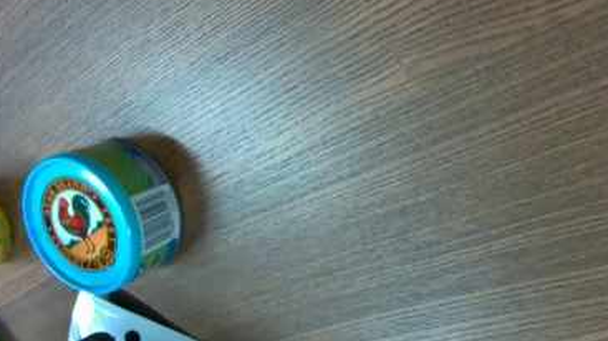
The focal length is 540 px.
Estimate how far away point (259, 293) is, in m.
0.27
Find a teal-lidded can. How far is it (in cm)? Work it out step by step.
Location: (100, 206)
Edge pixels: (79, 149), (125, 284)
Apparent size = sqrt((125 - 79)^2 + (284 - 149)^2) = 143 px
True size ≈ 6.8 cm
Depth = focal length * true size / apparent size = 540 * 6.8 / 143 = 25.7 cm
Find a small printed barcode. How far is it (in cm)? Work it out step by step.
Location: (156, 207)
Edge pixels: (151, 189), (162, 244)
Apparent size = sqrt((162 - 151)^2 + (244 - 189)^2) = 56 px
True size ≈ 2.8 cm
Depth = focal length * true size / apparent size = 540 * 2.8 / 56 = 27.0 cm
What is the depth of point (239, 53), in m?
0.24
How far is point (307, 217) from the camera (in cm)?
25.1
